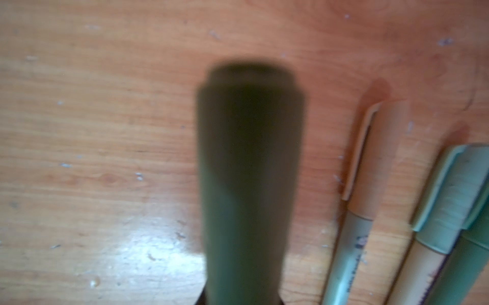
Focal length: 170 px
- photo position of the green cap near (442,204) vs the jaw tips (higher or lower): Higher
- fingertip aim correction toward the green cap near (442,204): Right: 0.107 meters and up: 0.022 meters
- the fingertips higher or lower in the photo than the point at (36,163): Lower
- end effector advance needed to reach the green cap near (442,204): 0.007 meters
